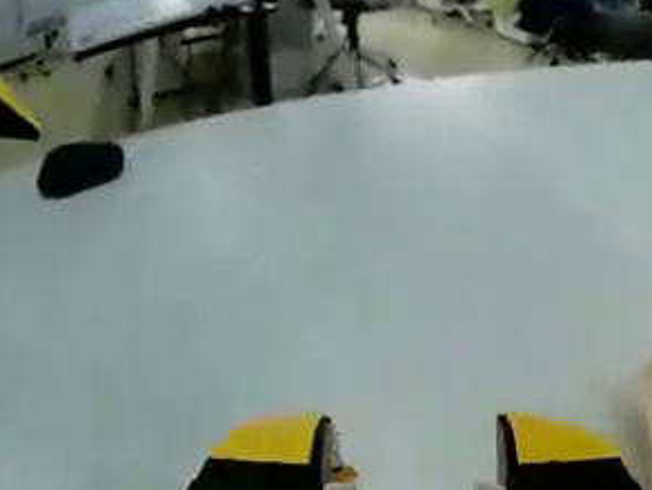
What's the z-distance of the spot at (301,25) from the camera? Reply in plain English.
The spot at (301,25) lies at roughly 2463 millimetres from the camera.

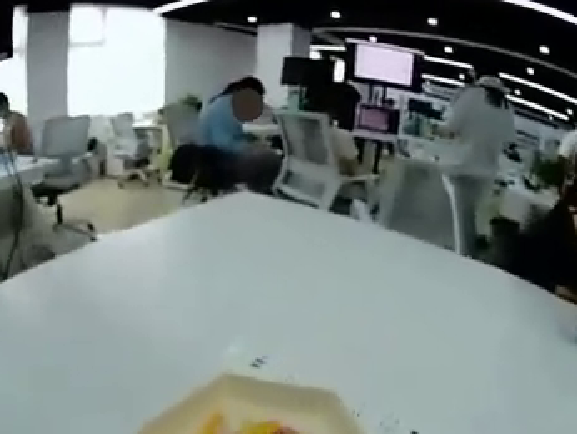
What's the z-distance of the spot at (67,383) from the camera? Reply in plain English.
The spot at (67,383) lies at roughly 310 millimetres from the camera.

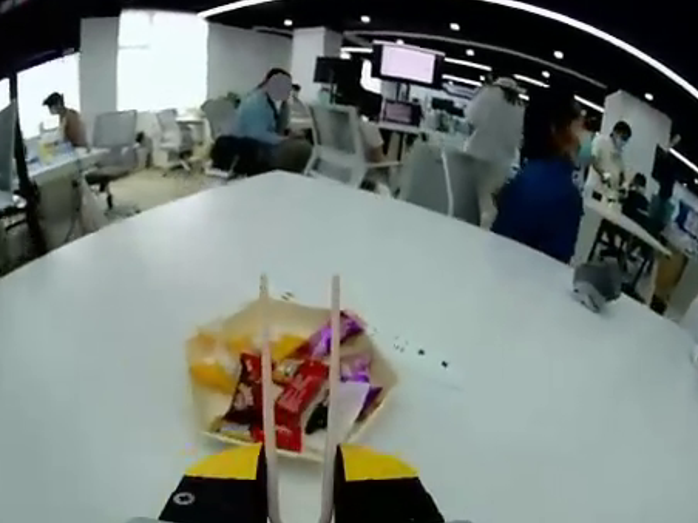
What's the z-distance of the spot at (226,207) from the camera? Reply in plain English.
The spot at (226,207) lies at roughly 734 millimetres from the camera.

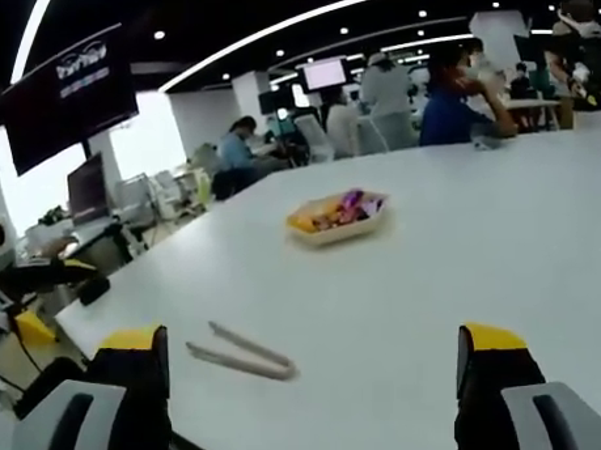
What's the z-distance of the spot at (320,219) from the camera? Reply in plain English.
The spot at (320,219) lies at roughly 570 millimetres from the camera.

